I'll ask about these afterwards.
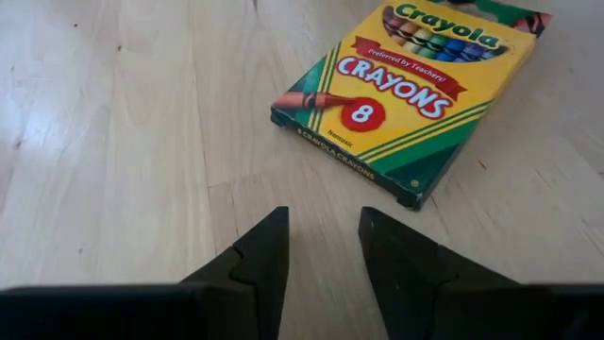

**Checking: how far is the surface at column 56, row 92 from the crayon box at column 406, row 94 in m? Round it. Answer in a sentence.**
As the crow flies, the surface at column 56, row 92 to the crayon box at column 406, row 94 is 0.19 m.

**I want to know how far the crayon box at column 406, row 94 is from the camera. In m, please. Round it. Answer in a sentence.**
The crayon box at column 406, row 94 is at a depth of 0.12 m.

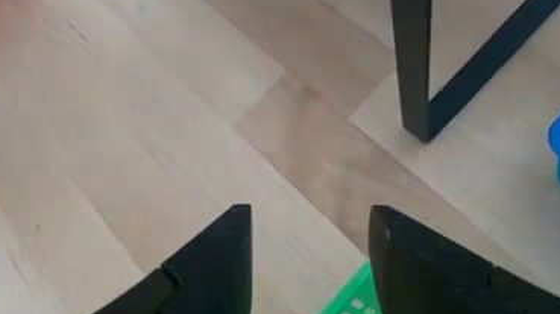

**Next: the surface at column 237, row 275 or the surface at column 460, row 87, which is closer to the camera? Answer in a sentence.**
The surface at column 237, row 275 and the surface at column 460, row 87 differ in depth, and the closer of them is the surface at column 237, row 275.

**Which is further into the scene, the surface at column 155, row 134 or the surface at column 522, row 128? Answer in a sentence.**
Depth comparison of the surface at column 155, row 134 and the surface at column 522, row 128: the farther is the surface at column 155, row 134.

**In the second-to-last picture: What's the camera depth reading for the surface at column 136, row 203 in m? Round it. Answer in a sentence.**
The photo places the surface at column 136, row 203 at a depth of 0.13 m.

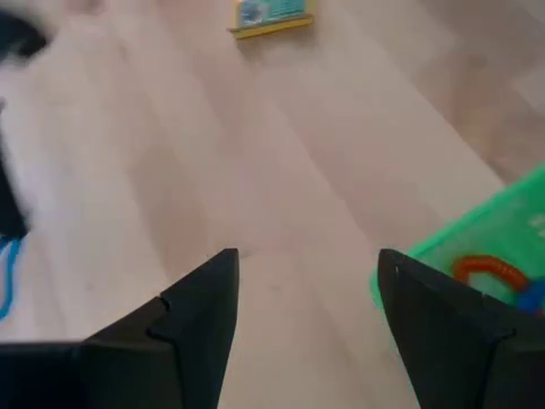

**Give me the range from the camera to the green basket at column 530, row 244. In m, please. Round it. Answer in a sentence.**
Along the camera's viewing axis, the green basket at column 530, row 244 is 0.22 m out.

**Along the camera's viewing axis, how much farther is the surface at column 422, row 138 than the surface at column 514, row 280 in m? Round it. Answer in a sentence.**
The distance from the camera to the surface at column 422, row 138 exceeds that to the surface at column 514, row 280 by 0.05 m.

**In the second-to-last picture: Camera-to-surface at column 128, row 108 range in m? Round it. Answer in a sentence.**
The depth of the surface at column 128, row 108 is 0.31 m.

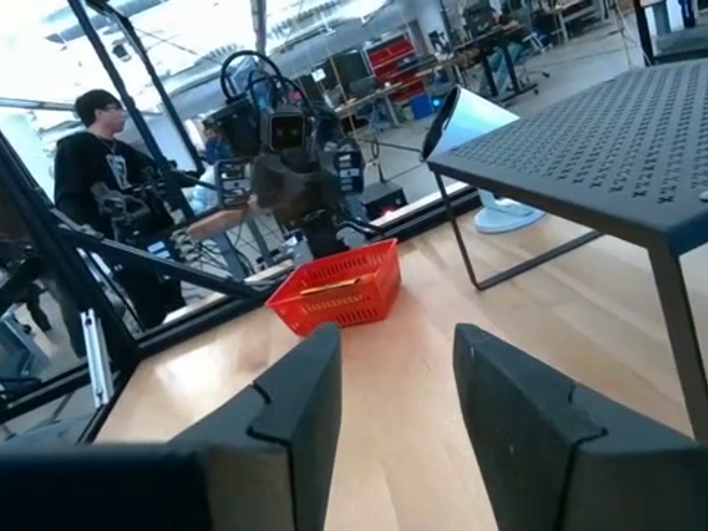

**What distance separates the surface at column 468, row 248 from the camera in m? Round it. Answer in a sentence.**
The depth at the surface at column 468, row 248 is 0.64 m.

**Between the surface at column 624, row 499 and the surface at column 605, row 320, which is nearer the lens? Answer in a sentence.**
Of the surface at column 605, row 320 and the surface at column 624, row 499, the lower depth value goes to the surface at column 624, row 499.

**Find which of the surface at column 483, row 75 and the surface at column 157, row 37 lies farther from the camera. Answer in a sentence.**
Comparing the surface at column 157, row 37 and the surface at column 483, row 75, the more distant object is the surface at column 483, row 75.

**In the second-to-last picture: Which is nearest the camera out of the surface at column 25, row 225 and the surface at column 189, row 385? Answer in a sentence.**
Checking the surface at column 25, row 225 against the surface at column 189, row 385, the one with less depth is the surface at column 189, row 385.

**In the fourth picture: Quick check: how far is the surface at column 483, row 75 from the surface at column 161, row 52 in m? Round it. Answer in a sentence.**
The 3D distance between the surface at column 483, row 75 and the surface at column 161, row 52 comes to 2.60 m.

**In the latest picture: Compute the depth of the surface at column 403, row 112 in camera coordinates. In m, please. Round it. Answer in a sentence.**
The camera is separated from the surface at column 403, row 112 by 4.05 m.

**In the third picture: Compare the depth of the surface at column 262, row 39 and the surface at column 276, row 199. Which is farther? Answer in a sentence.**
For the surface at column 262, row 39 versus the surface at column 276, row 199, the deeper object is the surface at column 262, row 39.

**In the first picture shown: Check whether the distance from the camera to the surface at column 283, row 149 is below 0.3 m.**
Yes.

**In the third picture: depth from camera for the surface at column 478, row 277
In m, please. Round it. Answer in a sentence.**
The camera sees the surface at column 478, row 277 at a depth of 0.22 m.

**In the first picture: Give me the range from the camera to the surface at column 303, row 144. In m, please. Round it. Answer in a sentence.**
The camera sees the surface at column 303, row 144 at a depth of 0.13 m.

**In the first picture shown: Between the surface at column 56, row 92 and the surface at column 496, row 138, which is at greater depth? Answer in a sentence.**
Of the surface at column 56, row 92 and the surface at column 496, row 138, the one with the larger depth is the surface at column 56, row 92.

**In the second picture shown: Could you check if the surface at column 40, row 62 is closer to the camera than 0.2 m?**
No.

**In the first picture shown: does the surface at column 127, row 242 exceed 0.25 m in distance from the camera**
No.

